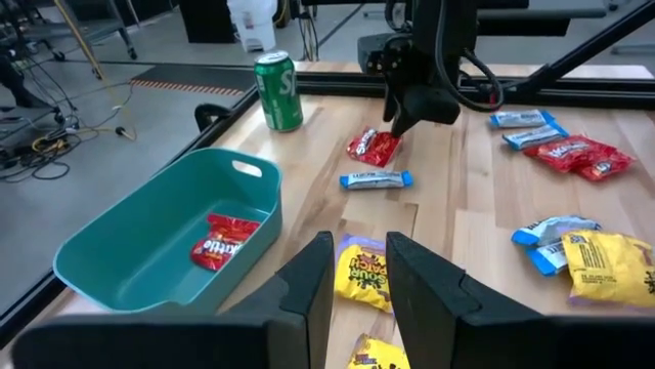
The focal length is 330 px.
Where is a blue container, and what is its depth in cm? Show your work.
Pixel: (124, 262)
Edges: (101, 304), (279, 174)
Span in the image = √((279 - 101)² + (304 - 174)²) = 220 px
True span ≈ 21.9 cm
Distance = focal length × true span / span in the image = 330 × 21.9 / 220 = 32.8 cm
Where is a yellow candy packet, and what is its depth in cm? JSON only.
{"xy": [360, 276], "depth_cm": 32.0}
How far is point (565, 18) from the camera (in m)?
0.751
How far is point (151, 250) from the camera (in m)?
0.384
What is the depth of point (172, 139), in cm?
240.7
